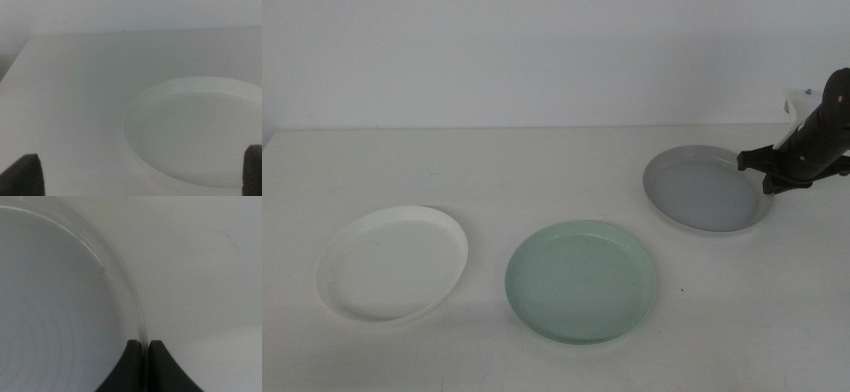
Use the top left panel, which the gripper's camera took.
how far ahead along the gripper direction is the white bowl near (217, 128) about 23.9 centimetres
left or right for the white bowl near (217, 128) right
